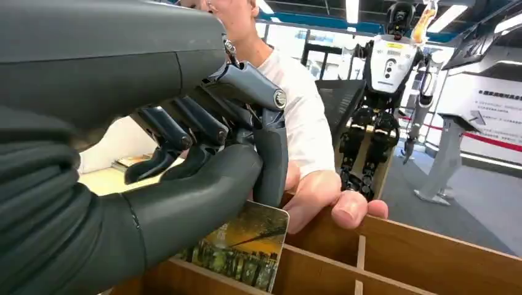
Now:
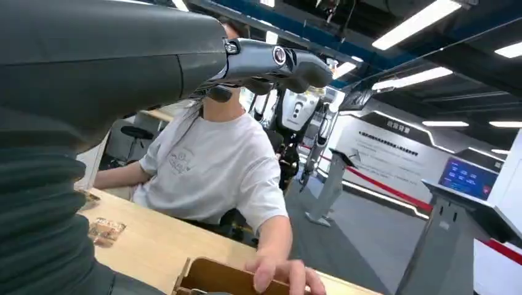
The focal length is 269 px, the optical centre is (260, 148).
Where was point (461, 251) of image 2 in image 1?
out of view
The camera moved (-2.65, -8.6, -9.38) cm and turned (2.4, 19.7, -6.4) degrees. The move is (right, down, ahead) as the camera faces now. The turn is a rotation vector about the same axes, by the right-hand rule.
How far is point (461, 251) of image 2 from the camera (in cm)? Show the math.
Match in image 1: out of view, so can't triangulate
Depth by eye ≈ 125.3 cm
